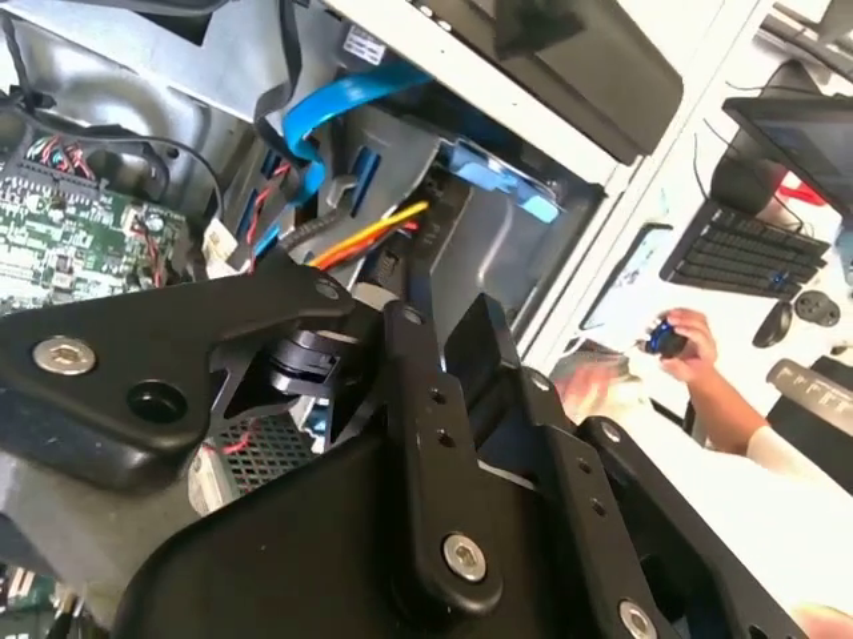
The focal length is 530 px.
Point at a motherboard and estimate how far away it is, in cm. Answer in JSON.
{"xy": [75, 245], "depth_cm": 24.4}
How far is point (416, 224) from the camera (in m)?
0.165
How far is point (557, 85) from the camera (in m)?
0.152
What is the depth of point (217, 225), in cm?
23.3
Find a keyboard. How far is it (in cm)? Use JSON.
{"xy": [729, 252], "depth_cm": 76.3}
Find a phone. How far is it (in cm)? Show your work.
Pixel: (608, 306)
Edge pixels: (597, 326), (661, 223)
Size in the image = √((661 − 597)² + (326 − 223)²) = 121 px
Physical size ≈ 16.1 cm
Depth = focal length × physical size ÷ size in the image = 530 × 16.1 ÷ 121 = 70.5 cm
